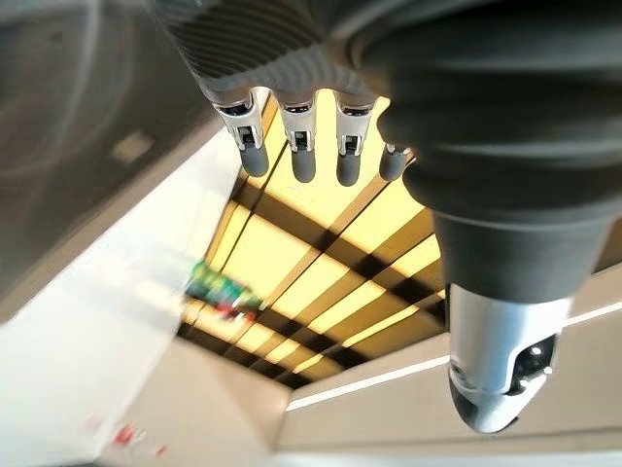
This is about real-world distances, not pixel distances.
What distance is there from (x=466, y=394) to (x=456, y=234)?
0.191 feet

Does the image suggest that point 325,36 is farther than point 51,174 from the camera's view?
No

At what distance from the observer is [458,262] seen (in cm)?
7.3

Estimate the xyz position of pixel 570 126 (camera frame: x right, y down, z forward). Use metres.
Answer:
(0.040, -0.020, 0.048)

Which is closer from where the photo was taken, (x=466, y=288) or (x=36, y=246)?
(x=466, y=288)

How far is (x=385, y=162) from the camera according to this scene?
0.17 metres

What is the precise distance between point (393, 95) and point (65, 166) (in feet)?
1.00

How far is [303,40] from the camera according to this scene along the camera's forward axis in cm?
7.2

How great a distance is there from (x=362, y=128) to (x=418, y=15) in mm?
99

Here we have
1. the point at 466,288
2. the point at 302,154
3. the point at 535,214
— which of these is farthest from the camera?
the point at 302,154

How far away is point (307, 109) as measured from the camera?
12.7cm

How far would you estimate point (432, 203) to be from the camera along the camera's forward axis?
0.224 ft

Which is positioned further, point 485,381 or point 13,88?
point 13,88

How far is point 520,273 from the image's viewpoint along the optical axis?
0.212 feet

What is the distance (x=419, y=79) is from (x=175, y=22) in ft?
0.19

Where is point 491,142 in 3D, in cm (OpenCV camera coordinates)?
(3.0, -1.9, 5.3)

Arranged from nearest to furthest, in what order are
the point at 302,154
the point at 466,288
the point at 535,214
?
the point at 535,214, the point at 466,288, the point at 302,154

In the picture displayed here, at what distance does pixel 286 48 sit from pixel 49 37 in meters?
0.24

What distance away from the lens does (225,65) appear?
84mm

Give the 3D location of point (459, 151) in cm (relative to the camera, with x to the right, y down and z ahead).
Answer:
(2.7, -1.9, 5.8)

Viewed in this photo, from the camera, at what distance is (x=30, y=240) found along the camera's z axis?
22.4cm

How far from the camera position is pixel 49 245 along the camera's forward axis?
0.23m

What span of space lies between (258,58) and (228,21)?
0.037 ft
